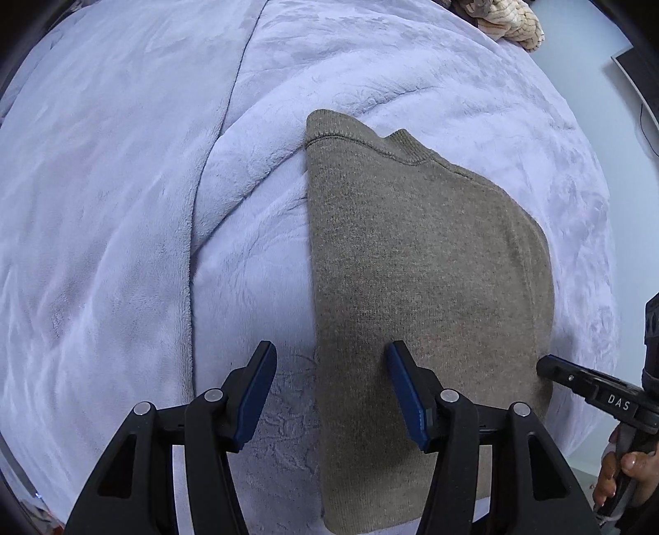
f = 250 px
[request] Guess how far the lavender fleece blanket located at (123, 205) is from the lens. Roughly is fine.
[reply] 4 inches
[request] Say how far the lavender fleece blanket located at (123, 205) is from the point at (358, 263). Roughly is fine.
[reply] 6 inches
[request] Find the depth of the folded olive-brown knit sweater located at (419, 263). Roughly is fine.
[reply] 5 inches
